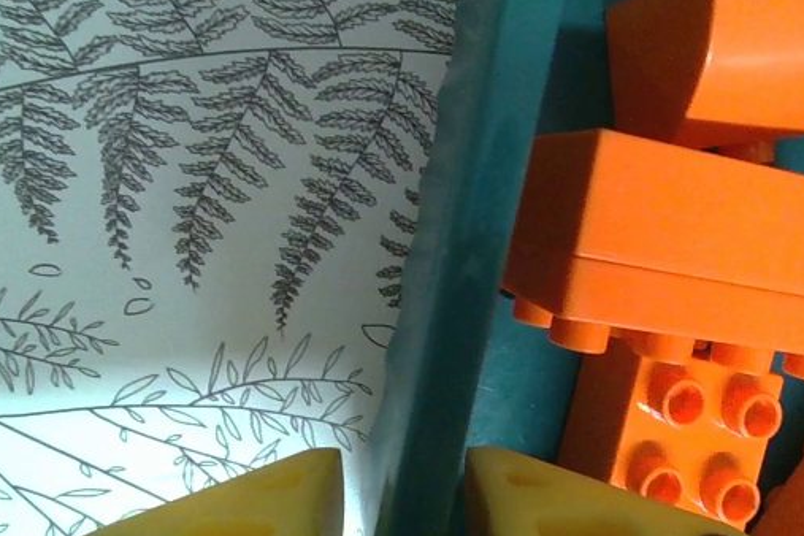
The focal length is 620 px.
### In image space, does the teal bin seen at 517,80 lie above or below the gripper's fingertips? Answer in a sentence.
In the frame, the teal bin seen at 517,80 is above the gripper's fingertips.

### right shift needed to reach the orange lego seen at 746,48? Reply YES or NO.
YES.

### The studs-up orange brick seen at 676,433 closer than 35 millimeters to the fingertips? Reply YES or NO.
NO.

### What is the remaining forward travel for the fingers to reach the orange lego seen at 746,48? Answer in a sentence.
The approach-axis offset between the TCP and the orange lego seen at 746,48 is 3.0 centimeters.

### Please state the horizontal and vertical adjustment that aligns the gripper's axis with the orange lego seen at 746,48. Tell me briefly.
Go 5.3 centimeters right and 5.8 centimeters up.

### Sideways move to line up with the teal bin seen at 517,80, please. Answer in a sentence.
The sideways correction needed to align the end effector with the teal bin seen at 517,80 is 1.2 centimeters right.

